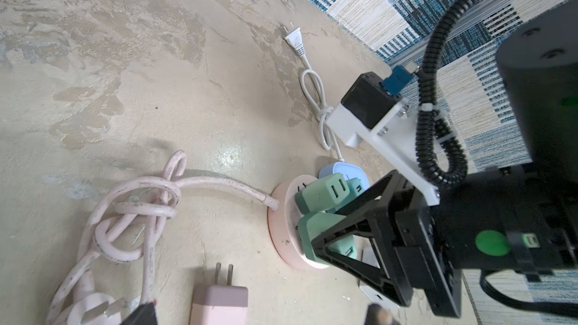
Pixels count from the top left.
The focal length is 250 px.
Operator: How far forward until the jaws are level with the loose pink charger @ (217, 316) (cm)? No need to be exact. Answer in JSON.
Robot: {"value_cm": 5}
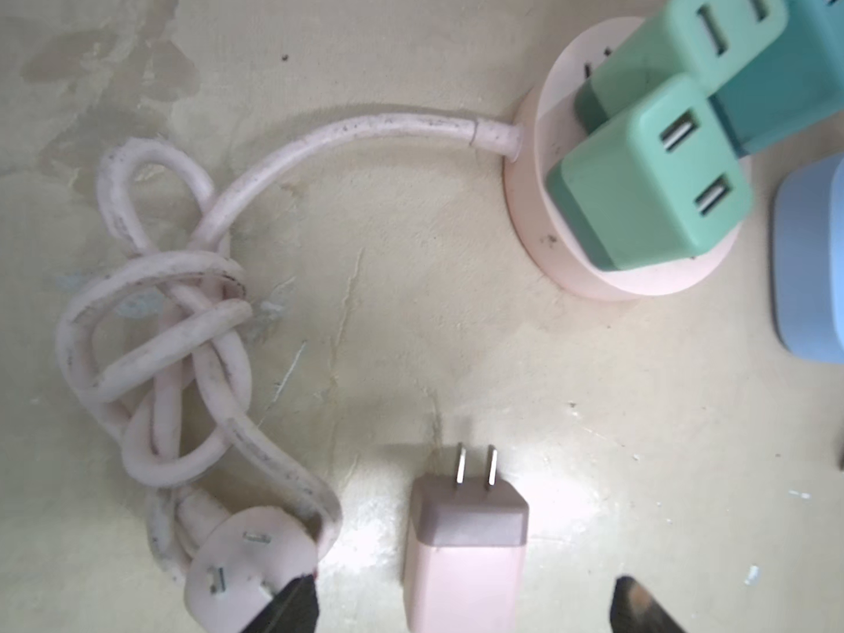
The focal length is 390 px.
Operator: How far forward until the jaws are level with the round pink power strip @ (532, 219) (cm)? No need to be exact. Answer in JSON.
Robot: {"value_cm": 9}
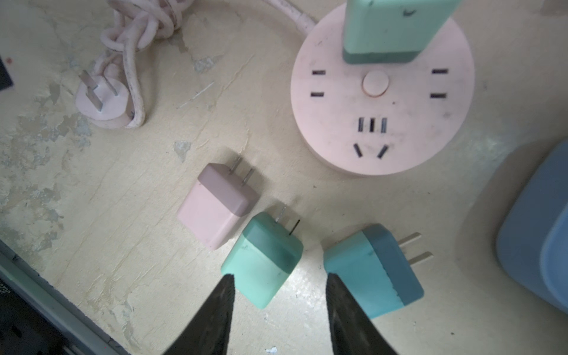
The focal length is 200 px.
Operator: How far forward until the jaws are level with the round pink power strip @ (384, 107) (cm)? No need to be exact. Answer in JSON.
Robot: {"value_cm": 6}
